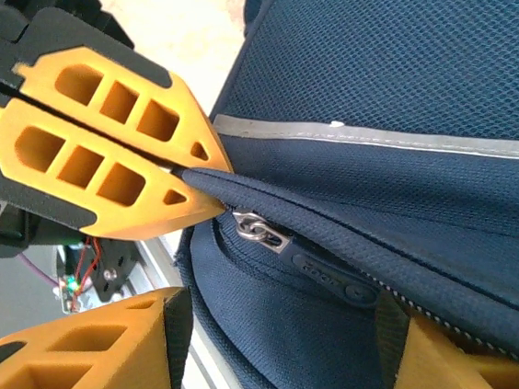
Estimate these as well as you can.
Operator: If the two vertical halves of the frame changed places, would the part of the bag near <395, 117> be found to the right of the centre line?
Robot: no
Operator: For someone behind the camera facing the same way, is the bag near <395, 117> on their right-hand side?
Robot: yes
